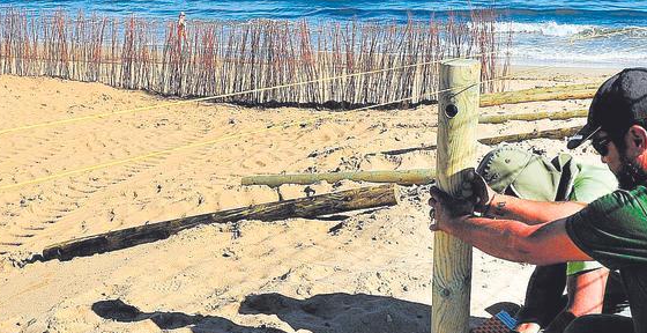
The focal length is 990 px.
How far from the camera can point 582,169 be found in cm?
435

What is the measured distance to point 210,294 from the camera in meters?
5.28

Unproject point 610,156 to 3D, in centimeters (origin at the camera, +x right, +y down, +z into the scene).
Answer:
(84, -2, 309)

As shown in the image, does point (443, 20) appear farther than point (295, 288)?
Yes

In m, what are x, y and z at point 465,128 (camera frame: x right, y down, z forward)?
(0.46, -0.12, 3.38)

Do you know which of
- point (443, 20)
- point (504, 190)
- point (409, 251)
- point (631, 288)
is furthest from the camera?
point (443, 20)

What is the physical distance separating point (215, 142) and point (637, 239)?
754 cm

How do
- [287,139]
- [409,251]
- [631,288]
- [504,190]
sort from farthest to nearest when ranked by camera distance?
[287,139] > [409,251] > [504,190] > [631,288]

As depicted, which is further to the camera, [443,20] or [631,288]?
[443,20]

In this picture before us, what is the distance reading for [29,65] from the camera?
1471 centimetres

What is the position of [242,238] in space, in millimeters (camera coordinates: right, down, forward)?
(-532, 472, 6464)

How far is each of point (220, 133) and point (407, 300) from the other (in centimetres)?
643

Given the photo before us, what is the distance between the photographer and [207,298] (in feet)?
17.1

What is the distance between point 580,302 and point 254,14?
79.2 ft

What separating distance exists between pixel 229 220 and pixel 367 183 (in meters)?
1.11

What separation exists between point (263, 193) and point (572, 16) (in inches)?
755

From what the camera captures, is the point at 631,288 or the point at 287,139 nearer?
the point at 631,288

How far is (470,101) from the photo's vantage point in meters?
3.40

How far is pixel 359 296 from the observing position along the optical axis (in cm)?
505

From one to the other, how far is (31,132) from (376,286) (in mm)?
6882

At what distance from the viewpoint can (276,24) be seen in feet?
44.3

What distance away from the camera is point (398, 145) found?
30.0 feet

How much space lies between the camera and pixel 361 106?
12551 millimetres
